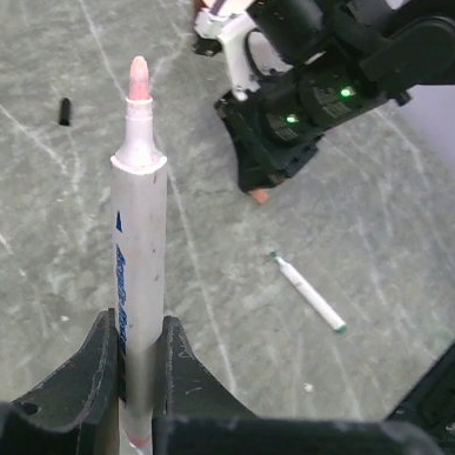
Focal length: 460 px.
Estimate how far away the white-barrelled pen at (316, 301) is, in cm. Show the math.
Physical span ≈ 11.2 cm
Endpoints: (271, 252), (344, 331)
Span in pixels = √((344 - 271)² + (331 - 252)²) = 108 px
Distance = focal length × physical span / span in pixels = 460 × 11.2 / 108 = 47.7 cm
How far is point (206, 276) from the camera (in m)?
0.465
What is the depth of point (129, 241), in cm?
10.2
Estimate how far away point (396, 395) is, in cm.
47.8
